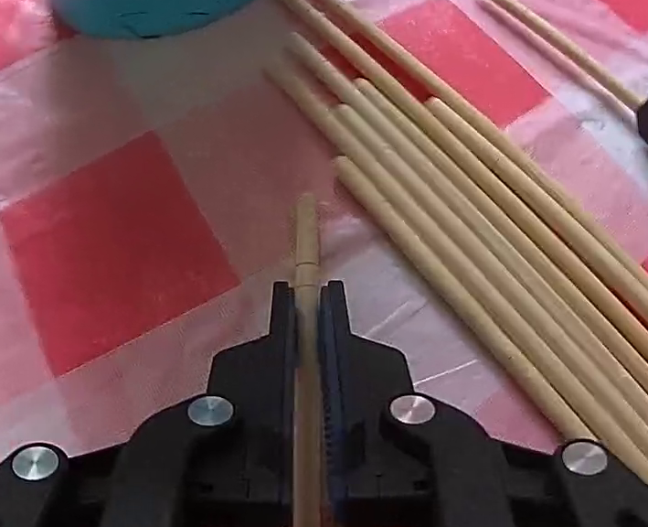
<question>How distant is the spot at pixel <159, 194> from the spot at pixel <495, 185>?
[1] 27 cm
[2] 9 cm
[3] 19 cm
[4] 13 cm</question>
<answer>2</answer>
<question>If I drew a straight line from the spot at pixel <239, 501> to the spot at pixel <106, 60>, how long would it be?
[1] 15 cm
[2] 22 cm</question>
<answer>1</answer>
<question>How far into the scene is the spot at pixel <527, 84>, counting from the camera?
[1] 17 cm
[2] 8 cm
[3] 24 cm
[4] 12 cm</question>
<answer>1</answer>
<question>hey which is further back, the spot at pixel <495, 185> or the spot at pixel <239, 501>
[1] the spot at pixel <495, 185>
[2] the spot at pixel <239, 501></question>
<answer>1</answer>
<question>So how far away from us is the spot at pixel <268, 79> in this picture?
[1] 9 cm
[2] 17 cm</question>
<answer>2</answer>
